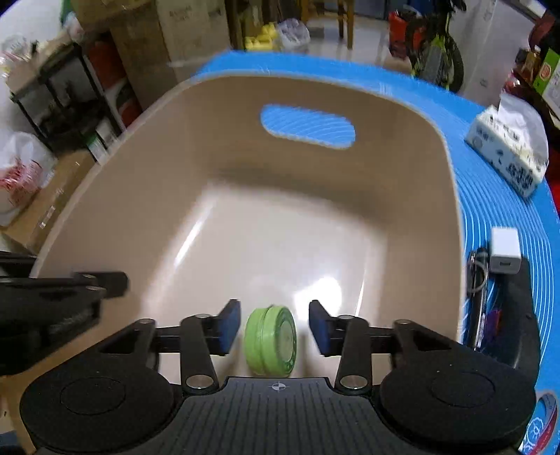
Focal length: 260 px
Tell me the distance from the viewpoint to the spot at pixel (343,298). 0.207 meters or so.
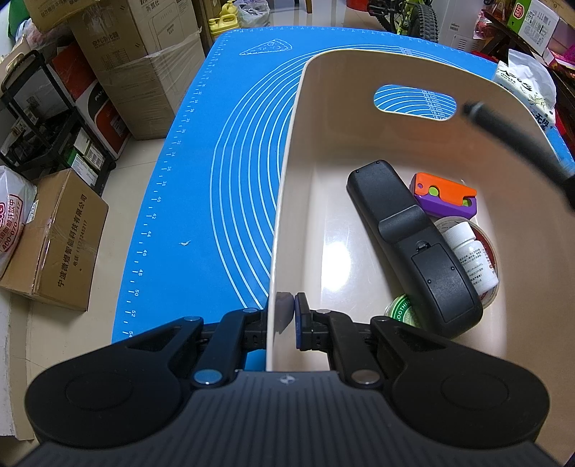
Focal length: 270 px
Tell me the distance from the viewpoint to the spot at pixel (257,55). 0.362 meters or so.
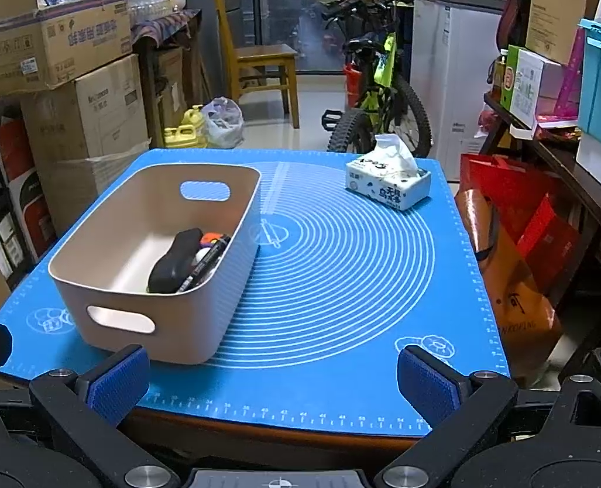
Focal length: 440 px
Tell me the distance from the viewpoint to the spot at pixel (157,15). 1.504 meters or so.
